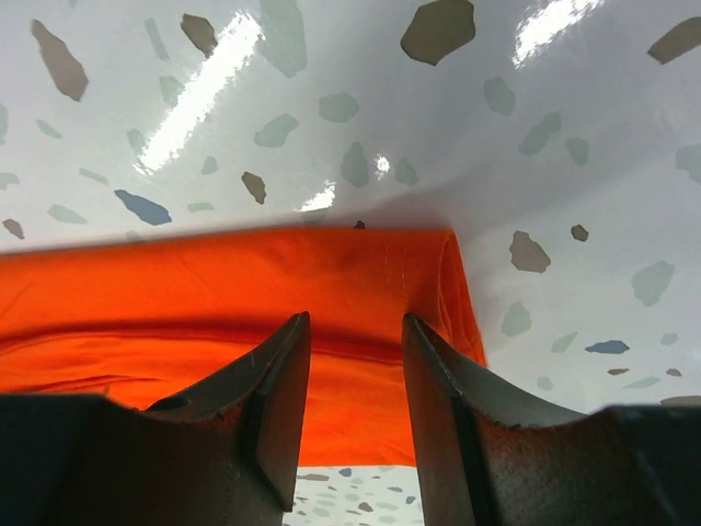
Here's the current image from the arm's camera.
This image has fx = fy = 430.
In this image, the orange cloth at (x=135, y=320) sits on the gripper's left.
